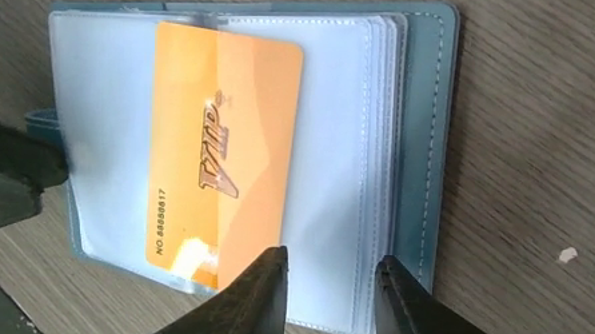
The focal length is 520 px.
Two claims: the orange-tan card at (224, 88) is to the left of the blue wallet at (408, 38), or the orange-tan card at (224, 88) is to the right of the blue wallet at (408, 38), from the camera's view. Which direction appears in the true claim: left or right?

left

If I'm looking into the lens and want the orange-tan card at (224, 88) moved next to the blue wallet at (408, 38), do I move it to my right or left?

left

